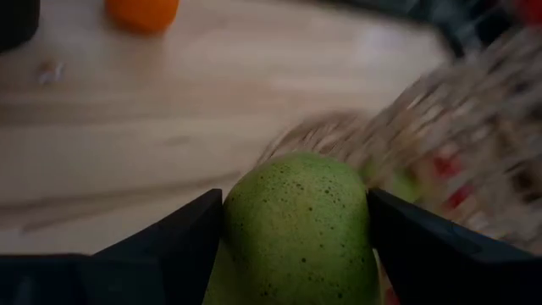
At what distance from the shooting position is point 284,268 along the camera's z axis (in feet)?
0.26

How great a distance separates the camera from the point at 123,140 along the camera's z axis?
21.5 cm

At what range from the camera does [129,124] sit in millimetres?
222

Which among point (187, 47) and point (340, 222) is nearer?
point (340, 222)

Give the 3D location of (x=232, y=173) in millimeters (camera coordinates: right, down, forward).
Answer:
(-37, 16, 251)

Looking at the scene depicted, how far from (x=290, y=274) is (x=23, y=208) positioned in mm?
186

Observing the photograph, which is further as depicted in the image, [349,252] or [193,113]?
[193,113]

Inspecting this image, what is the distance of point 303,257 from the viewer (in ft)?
0.26

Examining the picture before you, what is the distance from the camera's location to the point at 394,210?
85 millimetres

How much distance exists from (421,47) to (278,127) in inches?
17.87

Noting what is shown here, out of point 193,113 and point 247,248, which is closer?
point 247,248

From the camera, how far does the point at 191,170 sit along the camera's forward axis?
234 mm

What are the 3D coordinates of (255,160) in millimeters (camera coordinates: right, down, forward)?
(-18, 5, 269)

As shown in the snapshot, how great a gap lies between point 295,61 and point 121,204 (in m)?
0.26

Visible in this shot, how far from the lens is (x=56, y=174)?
0.608ft

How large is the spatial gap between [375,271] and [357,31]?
1.510 feet

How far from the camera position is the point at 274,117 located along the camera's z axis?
30.1 cm

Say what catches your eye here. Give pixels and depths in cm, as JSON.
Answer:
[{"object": "speckled green pear", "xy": [296, 229], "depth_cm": 8.3}]
